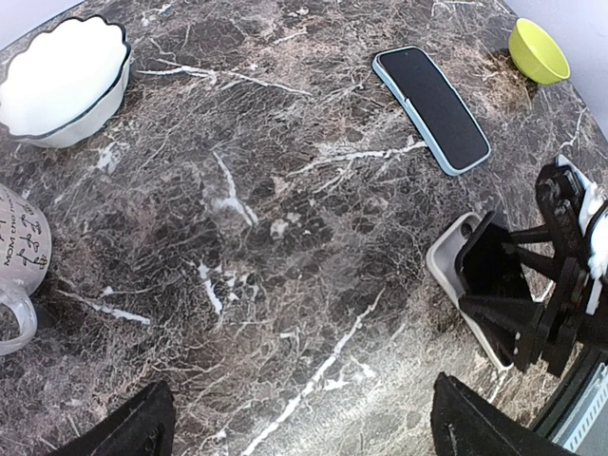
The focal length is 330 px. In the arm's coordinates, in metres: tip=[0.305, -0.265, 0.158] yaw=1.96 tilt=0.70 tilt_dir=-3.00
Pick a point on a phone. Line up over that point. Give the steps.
Phone: at (433, 104)
Spot straight below the gripper: (264, 351)
Gap right in the picture ≈ 0.167 m
Gap up in the picture ≈ 0.225 m
Picture right, in the arm's axes = (cos(yaw), sin(yaw)) = (cos(1.96), sin(1.96)) = (-0.379, 0.925)
Picture up, in the arm's axes = (-sin(yaw), cos(yaw)) = (-0.925, -0.379)
Move = gap right × picture right + gap up × picture up = 0.167 × (-0.379, 0.925) + 0.225 × (-0.925, -0.379) = (-0.271, 0.069) m
New position = tip + move = (0.305, -0.265) + (-0.271, 0.069) = (0.034, -0.196) m
Distance to move = √((-0.271)² + 0.069²) = 0.280 m
Lined up already (within 0.02 m)? 0.280 ≥ 0.02, so no
